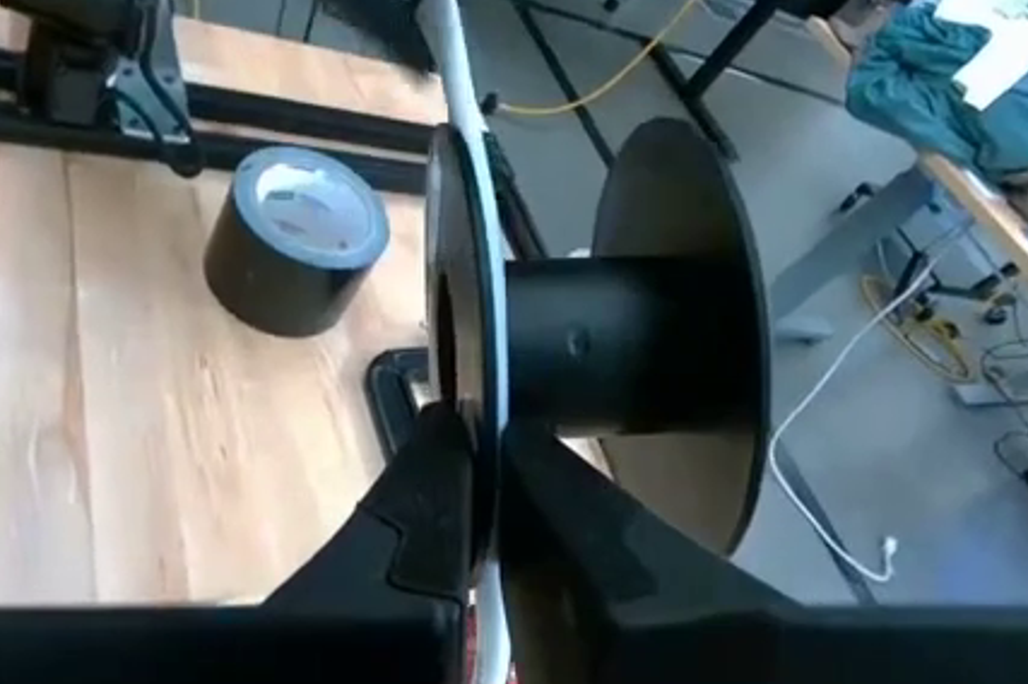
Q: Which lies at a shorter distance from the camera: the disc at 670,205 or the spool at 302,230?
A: The disc.
